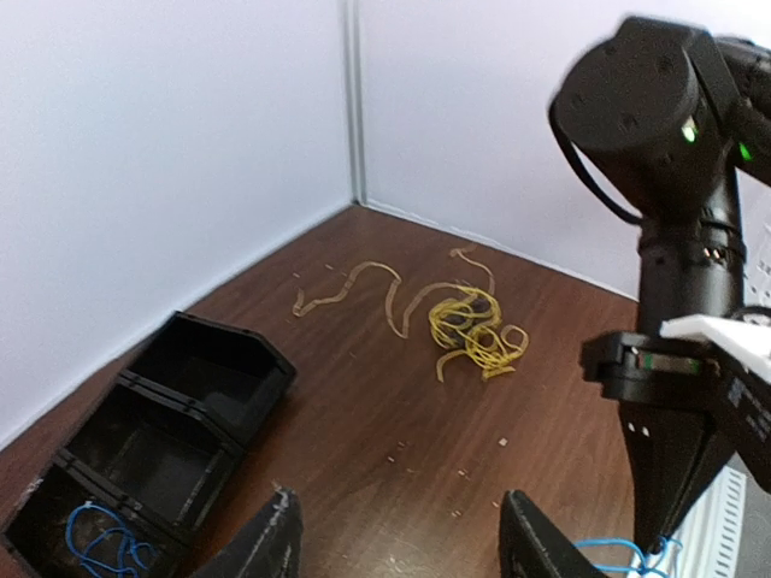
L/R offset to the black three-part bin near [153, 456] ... Left by 288 mm
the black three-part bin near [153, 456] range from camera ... 395 mm
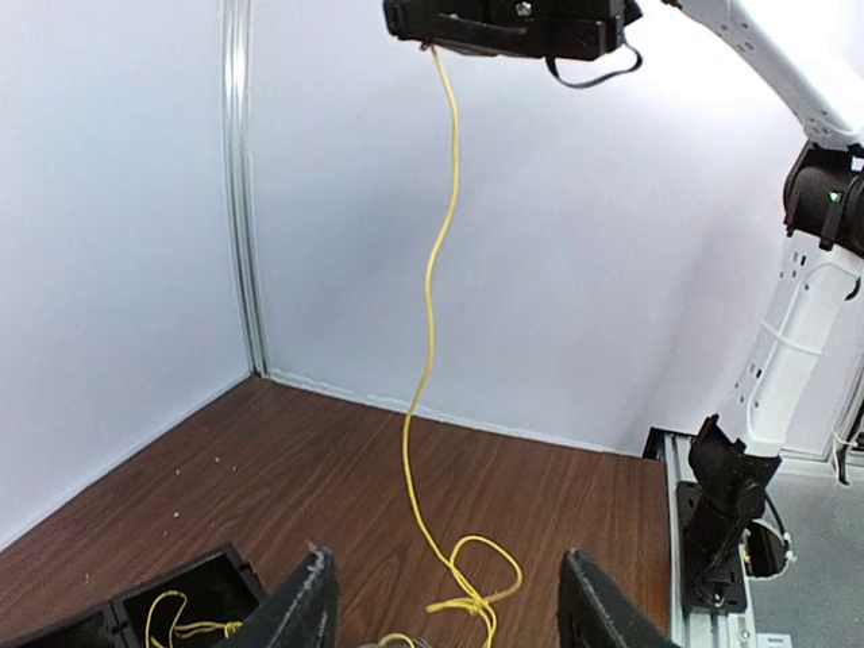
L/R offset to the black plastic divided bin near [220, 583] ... Left by 195 mm
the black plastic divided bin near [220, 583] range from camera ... 321 mm
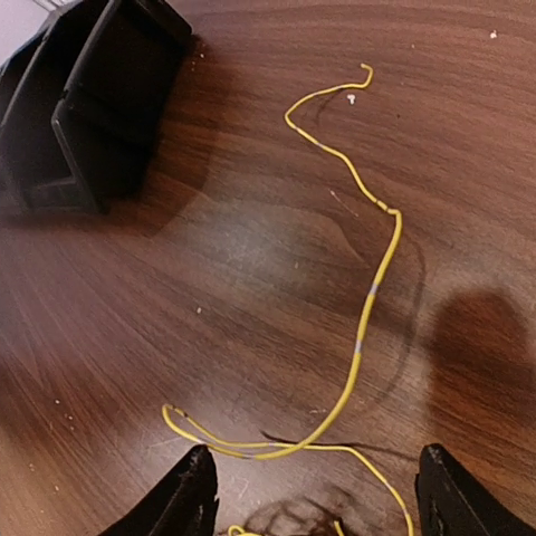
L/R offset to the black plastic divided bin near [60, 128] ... Left by 139 mm
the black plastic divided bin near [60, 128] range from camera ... 168 mm
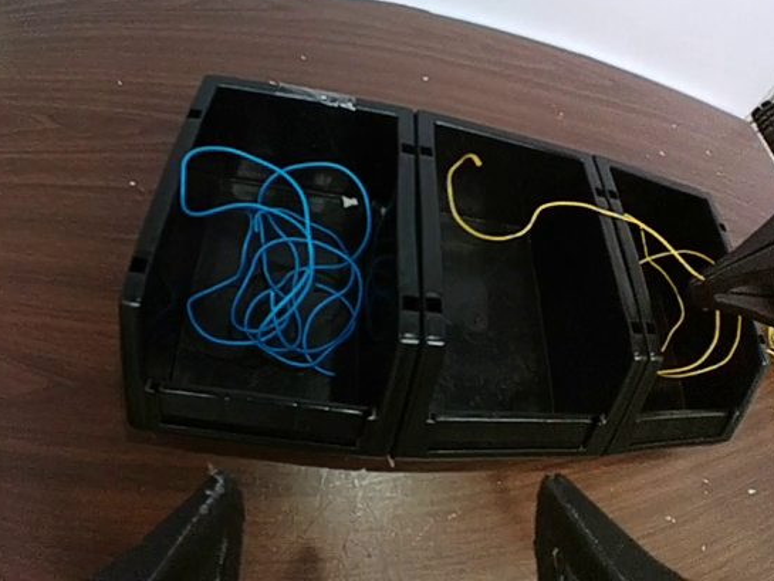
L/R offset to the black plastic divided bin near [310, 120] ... Left by 44 mm
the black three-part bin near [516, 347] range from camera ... 288 mm
